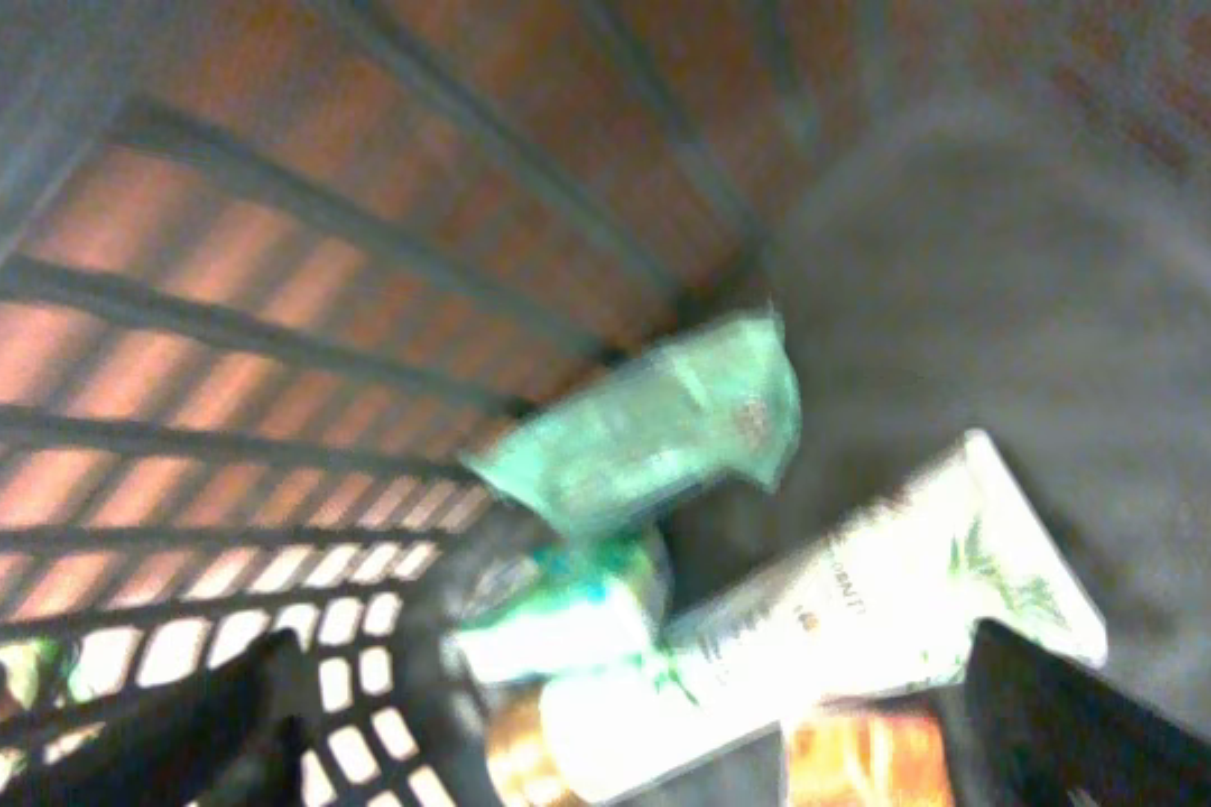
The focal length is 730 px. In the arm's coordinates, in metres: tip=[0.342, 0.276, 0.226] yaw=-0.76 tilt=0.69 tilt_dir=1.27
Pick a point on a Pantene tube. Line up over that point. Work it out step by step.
Pantene tube: pixel (848, 626)
Going straight down, the gripper lands at: (812, 566)
Error right in the image: about 0.012 m
Error up in the image: about -0.020 m
Image right, in the arm's axes = (cos(yaw), sin(yaw)) = (cos(-0.76), sin(-0.76)) = (0.725, -0.689)
Image up, in the arm's axes = (-sin(yaw), cos(yaw)) = (0.689, 0.725)
Move = error right * image right + error up * image up = 0.012 * (0.725, -0.689) + (-0.020) * (0.689, 0.725) = (-0.005, -0.023) m
New position = tip + move = (0.342, 0.276) + (-0.005, -0.023) = (0.337, 0.253) m
Length of the move = sqrt((-0.005)^2 + (-0.023)^2) = 0.024 m
Lined up before the move (within 0.02 m)? 0.024 >= 0.02, so no
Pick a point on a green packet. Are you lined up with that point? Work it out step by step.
Green packet: pixel (689, 418)
Going straight down, the gripper lands at: (812, 566)
Error right in the image: about -0.036 m
Error up in the image: about 0.053 m
Image right, in the arm's axes = (cos(yaw), sin(yaw)) = (cos(-0.76), sin(-0.76)) = (0.725, -0.689)
Image up, in the arm's axes = (-sin(yaw), cos(yaw)) = (0.689, 0.725)
Move = error right * image right + error up * image up = -0.036 * (0.725, -0.689) + 0.053 * (0.689, 0.725) = (0.010, 0.063) m
New position = tip + move = (0.342, 0.276) + (0.010, 0.063) = (0.352, 0.339) m
Length of the move = sqrt(0.010^2 + 0.063^2) = 0.064 m
Lined up (within 0.02 m)? 0.064 >= 0.02, so no
